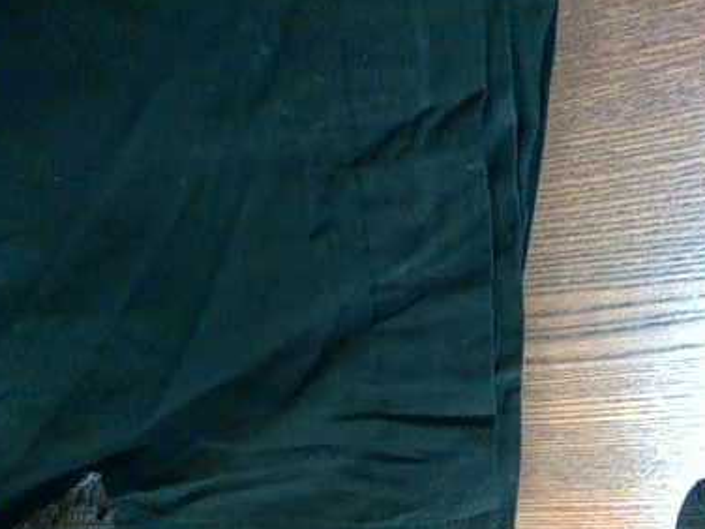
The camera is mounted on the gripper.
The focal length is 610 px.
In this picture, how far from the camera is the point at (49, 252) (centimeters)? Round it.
28

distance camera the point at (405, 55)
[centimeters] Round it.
20

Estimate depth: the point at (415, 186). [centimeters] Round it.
22

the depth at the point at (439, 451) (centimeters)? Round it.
26

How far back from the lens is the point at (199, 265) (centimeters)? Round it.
26

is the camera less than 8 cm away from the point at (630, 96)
Nope

